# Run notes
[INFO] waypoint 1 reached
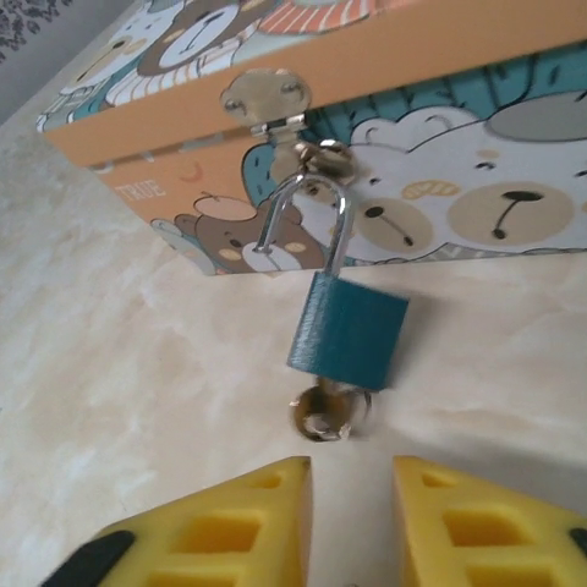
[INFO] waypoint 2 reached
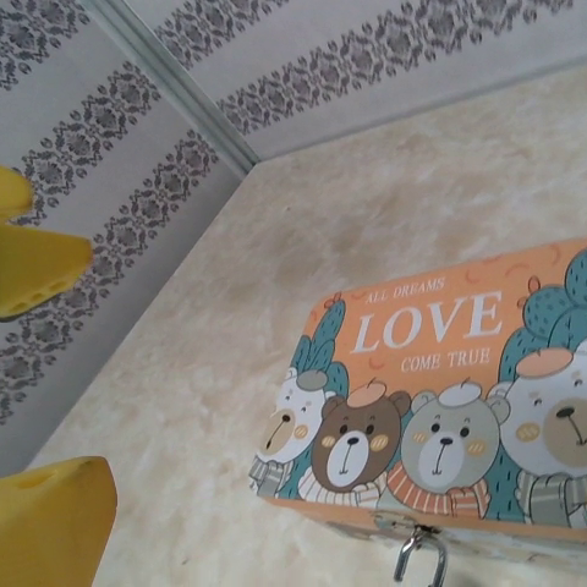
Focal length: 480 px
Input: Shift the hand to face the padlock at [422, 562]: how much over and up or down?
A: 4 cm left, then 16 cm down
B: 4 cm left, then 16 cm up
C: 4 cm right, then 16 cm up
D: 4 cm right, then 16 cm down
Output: D
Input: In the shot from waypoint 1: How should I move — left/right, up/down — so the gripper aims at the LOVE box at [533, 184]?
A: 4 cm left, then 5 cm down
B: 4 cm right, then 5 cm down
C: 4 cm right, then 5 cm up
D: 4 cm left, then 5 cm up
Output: C
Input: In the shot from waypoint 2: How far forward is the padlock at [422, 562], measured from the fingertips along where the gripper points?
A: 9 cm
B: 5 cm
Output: A
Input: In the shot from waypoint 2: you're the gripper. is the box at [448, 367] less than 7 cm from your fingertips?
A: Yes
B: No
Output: B
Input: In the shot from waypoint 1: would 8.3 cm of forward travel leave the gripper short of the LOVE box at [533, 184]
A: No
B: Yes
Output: A
